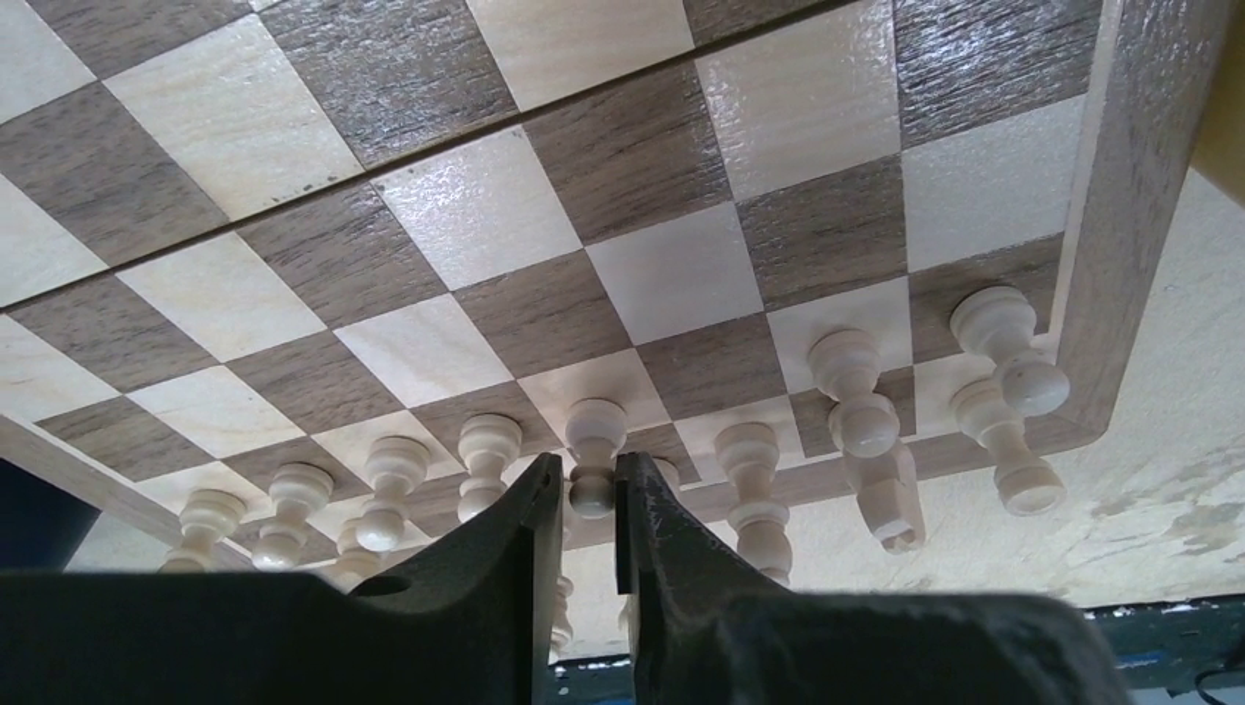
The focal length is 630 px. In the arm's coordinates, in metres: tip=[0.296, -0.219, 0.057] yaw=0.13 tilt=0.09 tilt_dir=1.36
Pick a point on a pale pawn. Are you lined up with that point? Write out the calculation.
Pale pawn: at (595, 428)
Going straight down, the gripper lands at: (598, 465)
Error right in the image ≈ -0.001 m
Error up in the image ≈ -0.001 m
Image right, in the arm's axes = (cos(yaw), sin(yaw)) = (cos(0.13), sin(0.13)) = (0.992, 0.130)
Image up, in the arm's axes = (-sin(yaw), cos(yaw)) = (-0.130, 0.992)
Move = error right × image right + error up × image up = -0.001 × (0.992, 0.130) + (-0.001) × (-0.130, 0.992) = (-0.001, -0.001) m
Target = tip + move = (0.296, -0.219) + (-0.001, -0.001) = (0.295, -0.220) m
Length of the move = √((-0.001)² + (-0.001)²) = 0.001 m
Lined up (within 0.02 m)? 0.001 < 0.02, so yes
